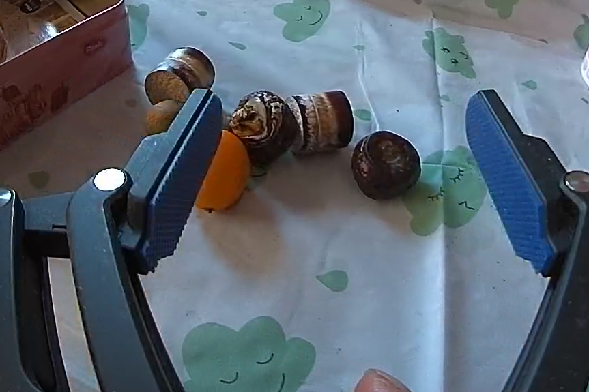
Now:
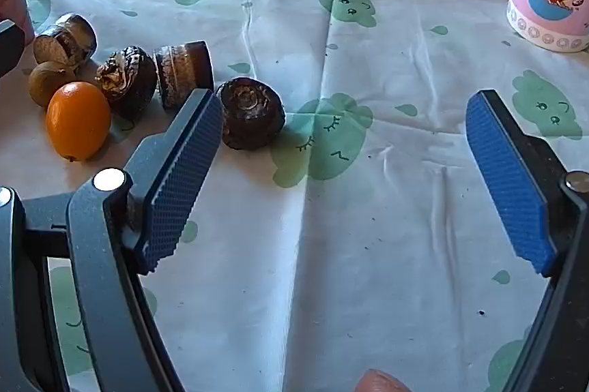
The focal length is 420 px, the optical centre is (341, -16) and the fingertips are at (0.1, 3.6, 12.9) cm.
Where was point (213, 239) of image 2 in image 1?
[363, 286]
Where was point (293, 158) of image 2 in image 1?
[427, 207]
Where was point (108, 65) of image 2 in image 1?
[246, 111]
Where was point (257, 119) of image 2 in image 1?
[402, 172]
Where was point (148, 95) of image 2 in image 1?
[288, 144]
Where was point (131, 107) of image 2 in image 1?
[268, 155]
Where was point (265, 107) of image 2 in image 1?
[408, 161]
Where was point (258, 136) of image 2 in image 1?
[398, 187]
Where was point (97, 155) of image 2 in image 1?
[233, 205]
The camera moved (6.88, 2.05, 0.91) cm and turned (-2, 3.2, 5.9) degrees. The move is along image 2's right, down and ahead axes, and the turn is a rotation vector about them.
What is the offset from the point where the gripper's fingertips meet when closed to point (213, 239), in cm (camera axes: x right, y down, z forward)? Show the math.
Same point in image 1: (363, 286)
Lens distortion: too large to triangulate
Depth ≈ 14.6 cm
Right of the camera ≈ -5.4 cm
Down from the camera ≈ 10.7 cm
From the fingertips = (right, down, depth) − fingertips = (-5.4, 10.7, 14.6) − (0.1, 3.6, 12.9) = (-5.5, 7.1, 1.7) cm
If I closed now, would that point be between the fingertips? no
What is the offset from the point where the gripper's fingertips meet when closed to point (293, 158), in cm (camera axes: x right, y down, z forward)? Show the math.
Same point in image 1: (427, 207)
Lens distortion: too large to triangulate
Depth ≈ 19.2 cm
Right of the camera ≈ -2.4 cm
Down from the camera ≈ 8.5 cm
From the fingertips = (right, down, depth) − fingertips = (-2.4, 8.5, 19.2) − (0.1, 3.6, 12.9) = (-2.5, 4.9, 6.3) cm
If I closed now, would that point be between the fingertips? no
